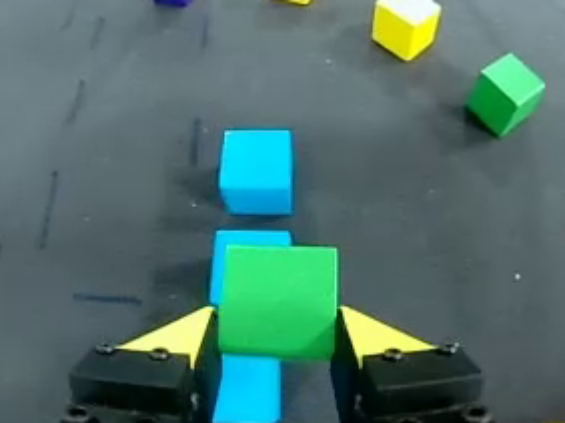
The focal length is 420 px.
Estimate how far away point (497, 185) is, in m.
0.203
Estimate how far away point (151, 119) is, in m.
0.239
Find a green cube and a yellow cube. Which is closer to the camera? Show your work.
Green cube: at (277, 313), depth ≈ 10.2 cm
Yellow cube: at (405, 15), depth ≈ 23.0 cm
Depths: 10.2 < 23.0
Closer: green cube
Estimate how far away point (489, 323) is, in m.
0.165
